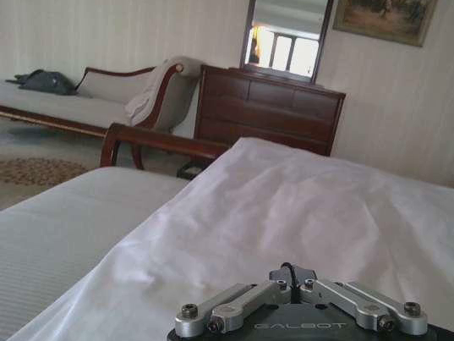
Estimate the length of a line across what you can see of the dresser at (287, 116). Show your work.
Actual size ≈ 113.1 cm
Endpoints: (199, 100), (336, 125)
Size in the image = sqrt((336 - 199)^2 + (125 - 100)^2) = 139 px
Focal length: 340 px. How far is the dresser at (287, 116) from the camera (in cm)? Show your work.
Depth = focal length * actual size / size in the image = 340 * 113.1 / 139 = 276.6 cm
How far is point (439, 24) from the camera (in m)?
2.844
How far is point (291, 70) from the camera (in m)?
2.996
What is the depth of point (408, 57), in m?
2.942
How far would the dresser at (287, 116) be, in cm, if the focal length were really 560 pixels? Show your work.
Depth = focal length * actual size / size in the image = 560 * 113.1 / 139 = 455.7 cm
